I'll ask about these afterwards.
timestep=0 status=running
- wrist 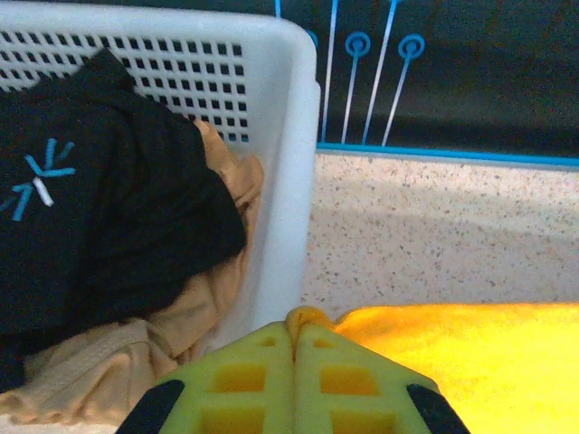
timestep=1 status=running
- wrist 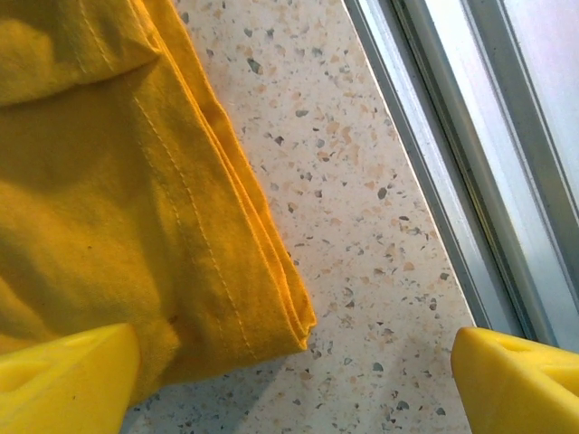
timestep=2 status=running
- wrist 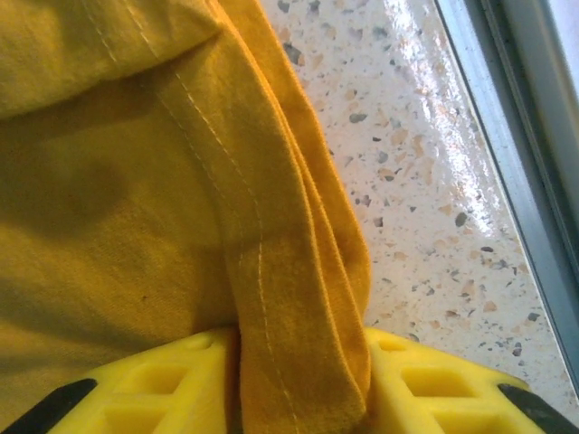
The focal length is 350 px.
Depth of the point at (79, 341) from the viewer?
approx. 8.0 centimetres
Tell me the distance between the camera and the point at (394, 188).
approx. 8.1 centimetres
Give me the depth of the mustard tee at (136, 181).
approx. 7.2 centimetres
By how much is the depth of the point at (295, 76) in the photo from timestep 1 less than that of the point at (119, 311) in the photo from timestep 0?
8.1 centimetres
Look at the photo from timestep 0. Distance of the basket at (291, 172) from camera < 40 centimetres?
yes
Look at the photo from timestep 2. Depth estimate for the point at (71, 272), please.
approx. 7.6 centimetres
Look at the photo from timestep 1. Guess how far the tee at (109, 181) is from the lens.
approx. 10.9 centimetres
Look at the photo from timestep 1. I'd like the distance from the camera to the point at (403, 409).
approx. 11.8 centimetres
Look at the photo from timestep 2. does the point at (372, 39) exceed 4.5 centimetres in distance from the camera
yes
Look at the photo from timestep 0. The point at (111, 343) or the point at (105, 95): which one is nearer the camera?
the point at (111, 343)
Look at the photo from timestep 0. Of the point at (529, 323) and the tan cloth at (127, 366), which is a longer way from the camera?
the point at (529, 323)
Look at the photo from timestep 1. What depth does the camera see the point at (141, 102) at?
approx. 9.9 centimetres
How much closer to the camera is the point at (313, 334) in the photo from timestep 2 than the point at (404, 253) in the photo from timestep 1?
4.2 centimetres
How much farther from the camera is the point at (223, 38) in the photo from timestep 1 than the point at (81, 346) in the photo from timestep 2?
2.1 centimetres
